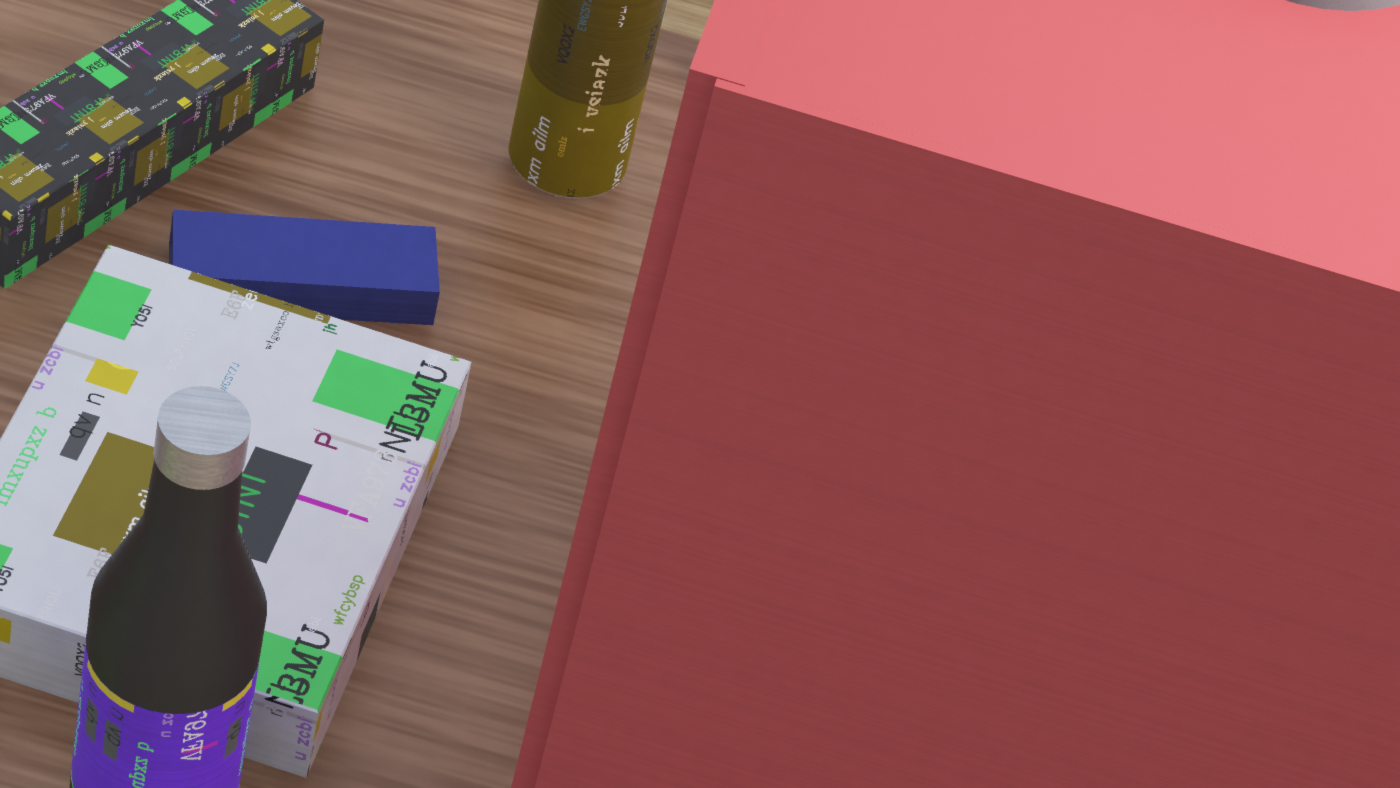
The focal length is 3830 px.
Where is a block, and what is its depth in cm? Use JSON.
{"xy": [316, 262], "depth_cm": 159.4}
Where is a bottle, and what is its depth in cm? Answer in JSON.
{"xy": [176, 617], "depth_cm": 127.5}
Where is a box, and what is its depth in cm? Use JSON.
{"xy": [303, 486], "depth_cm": 148.1}
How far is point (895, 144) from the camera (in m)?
1.10
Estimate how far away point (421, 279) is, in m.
1.60
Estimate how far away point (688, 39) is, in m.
1.76
